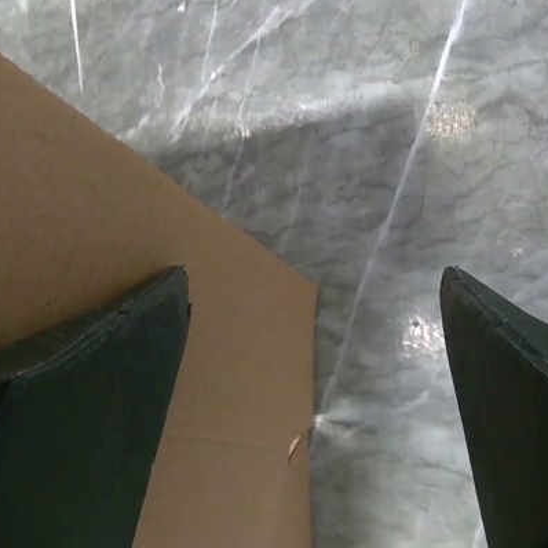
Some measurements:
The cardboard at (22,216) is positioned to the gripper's left.
